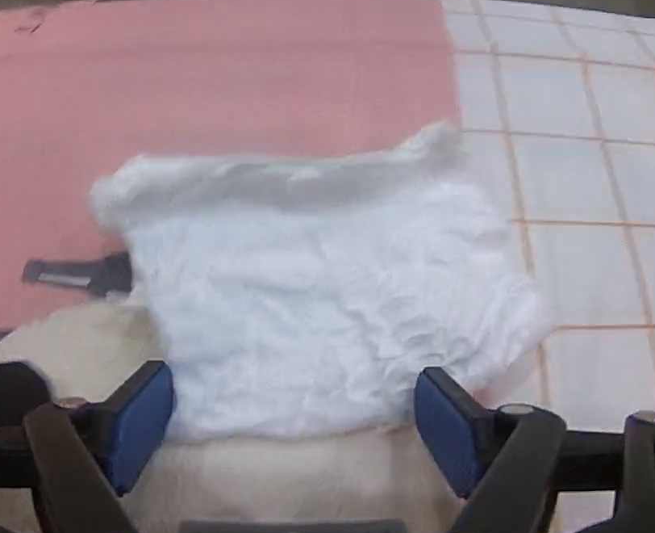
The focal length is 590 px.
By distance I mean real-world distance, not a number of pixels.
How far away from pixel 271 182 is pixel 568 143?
0.553ft

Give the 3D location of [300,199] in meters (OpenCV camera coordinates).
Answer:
(-0.007, -0.017, 0.153)

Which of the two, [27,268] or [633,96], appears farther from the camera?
[633,96]

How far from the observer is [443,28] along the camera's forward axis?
0.980 ft

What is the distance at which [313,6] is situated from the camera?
31.1 cm

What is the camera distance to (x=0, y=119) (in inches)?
10.76

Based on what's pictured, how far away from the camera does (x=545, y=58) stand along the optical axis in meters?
0.286

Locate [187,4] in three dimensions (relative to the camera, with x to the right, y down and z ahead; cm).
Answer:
(-7.9, -14.9, 31.7)

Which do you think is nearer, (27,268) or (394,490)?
(394,490)

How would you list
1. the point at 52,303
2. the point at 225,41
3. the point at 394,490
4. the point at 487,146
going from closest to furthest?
the point at 394,490 → the point at 52,303 → the point at 487,146 → the point at 225,41

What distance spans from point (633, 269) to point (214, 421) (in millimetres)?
177

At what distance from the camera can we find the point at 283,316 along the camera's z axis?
0.481 ft

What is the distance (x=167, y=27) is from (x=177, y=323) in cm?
22.3

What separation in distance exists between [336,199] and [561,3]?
28.5 centimetres

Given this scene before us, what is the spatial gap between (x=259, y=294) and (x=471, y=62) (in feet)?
0.643

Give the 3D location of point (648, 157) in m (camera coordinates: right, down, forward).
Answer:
(0.152, -0.050, 0.254)

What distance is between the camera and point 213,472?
140 millimetres

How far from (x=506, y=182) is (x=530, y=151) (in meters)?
0.023

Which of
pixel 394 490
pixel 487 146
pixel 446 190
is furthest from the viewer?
pixel 487 146

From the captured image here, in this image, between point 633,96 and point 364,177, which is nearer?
point 364,177

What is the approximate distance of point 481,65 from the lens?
28.4 cm

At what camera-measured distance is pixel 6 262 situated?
22.9 cm

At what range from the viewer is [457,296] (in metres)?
0.151
